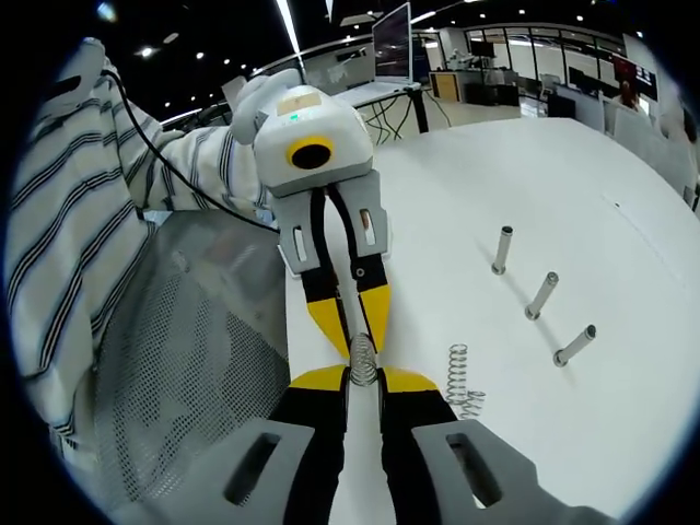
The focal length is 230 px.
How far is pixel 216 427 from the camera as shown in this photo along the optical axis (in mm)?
149

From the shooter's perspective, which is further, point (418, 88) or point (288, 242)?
point (418, 88)

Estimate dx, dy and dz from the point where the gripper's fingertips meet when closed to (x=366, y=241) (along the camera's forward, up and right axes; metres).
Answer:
(0.033, 0.080, 0.002)

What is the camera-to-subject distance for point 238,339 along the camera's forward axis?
0.24 metres

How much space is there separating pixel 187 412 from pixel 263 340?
0.447 ft

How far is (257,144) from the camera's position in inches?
4.15

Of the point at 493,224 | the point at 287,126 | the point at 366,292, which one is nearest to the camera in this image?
the point at 287,126

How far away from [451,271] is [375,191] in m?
0.14

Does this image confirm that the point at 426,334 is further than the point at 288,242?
Yes

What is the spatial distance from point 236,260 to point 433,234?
26.9 centimetres

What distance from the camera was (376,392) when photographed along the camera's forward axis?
0.592 ft

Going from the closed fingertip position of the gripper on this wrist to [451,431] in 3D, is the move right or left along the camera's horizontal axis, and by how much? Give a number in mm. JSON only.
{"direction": "right", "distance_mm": 24}

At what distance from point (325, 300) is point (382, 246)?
0.05 meters

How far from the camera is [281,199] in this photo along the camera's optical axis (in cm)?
16.3

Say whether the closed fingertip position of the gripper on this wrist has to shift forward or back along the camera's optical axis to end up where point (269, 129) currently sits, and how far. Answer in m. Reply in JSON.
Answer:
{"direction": "back", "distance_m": 0.025}

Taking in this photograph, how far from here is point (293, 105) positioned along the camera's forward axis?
0.10 metres

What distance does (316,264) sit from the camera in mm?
158

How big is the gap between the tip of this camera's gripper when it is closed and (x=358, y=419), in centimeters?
8.0

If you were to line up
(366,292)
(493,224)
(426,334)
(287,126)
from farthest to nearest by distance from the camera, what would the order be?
(493,224), (426,334), (366,292), (287,126)

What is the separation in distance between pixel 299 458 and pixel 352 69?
237.52 inches

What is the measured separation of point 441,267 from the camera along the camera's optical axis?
249 mm

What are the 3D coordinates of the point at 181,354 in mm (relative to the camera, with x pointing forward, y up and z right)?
(168, -87, -176)

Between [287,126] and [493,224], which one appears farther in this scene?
[493,224]

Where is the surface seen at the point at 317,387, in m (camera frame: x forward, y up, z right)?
(0.084, -0.049, -0.017)

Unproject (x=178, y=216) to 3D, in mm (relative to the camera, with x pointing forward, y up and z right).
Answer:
(248, 72, -252)

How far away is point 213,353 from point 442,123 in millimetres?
3543

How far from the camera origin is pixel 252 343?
0.808ft
